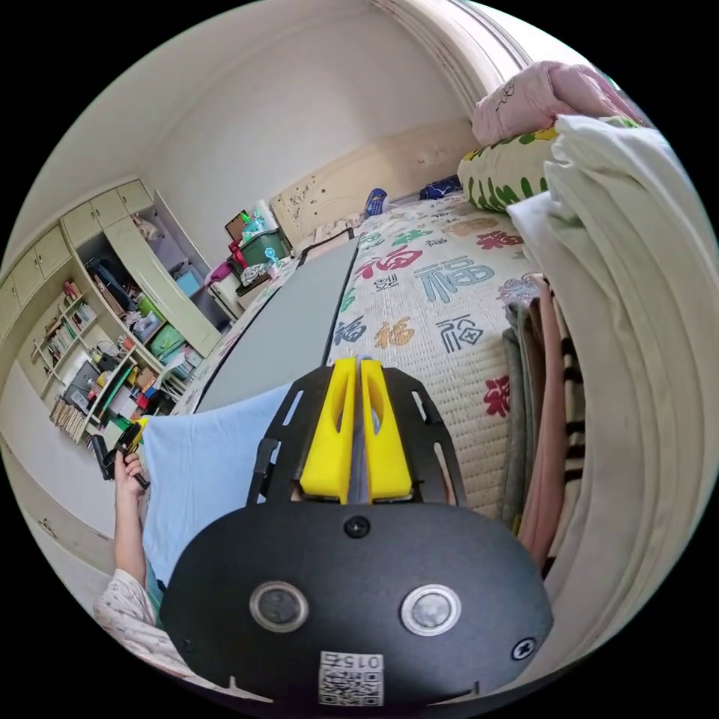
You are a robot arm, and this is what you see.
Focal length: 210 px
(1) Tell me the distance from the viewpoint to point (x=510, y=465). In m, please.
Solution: 0.168 metres.
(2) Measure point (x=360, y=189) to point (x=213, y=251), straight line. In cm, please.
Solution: 227.9 centimetres.
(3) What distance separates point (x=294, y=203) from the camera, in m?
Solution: 1.991 metres.
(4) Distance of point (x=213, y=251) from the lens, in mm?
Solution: 2442 millimetres.
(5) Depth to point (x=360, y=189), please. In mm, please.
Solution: 1810 millimetres.
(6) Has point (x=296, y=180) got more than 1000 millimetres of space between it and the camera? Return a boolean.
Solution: True
